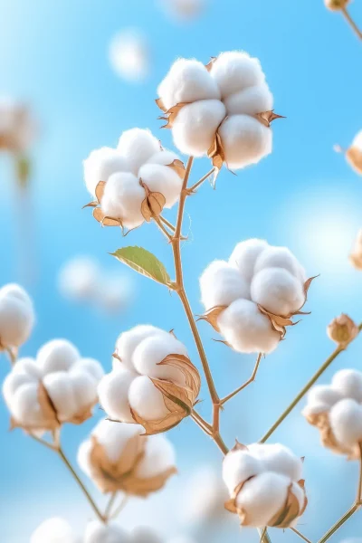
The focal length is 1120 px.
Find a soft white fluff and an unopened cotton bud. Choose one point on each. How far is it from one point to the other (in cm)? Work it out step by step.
Soft white fluff: at (252, 290), depth ≈ 67.2 cm
Unopened cotton bud: at (342, 330), depth ≈ 66.3 cm
Difference in the image plane ≈ 5.8 cm
Depth difference = 67.2 − 66.3 = 0.9 cm
Straight-line distance = √(difference in the image plane² + depth difference²) = √(5.8² + 0.9²) = 5.9 cm
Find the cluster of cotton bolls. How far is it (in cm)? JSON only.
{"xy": [219, 109], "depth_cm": 66.4}
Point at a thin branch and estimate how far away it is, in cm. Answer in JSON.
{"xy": [246, 382], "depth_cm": 69.2}
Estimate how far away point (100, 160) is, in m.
0.707
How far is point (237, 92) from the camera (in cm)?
67.6
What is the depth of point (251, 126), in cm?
65.8
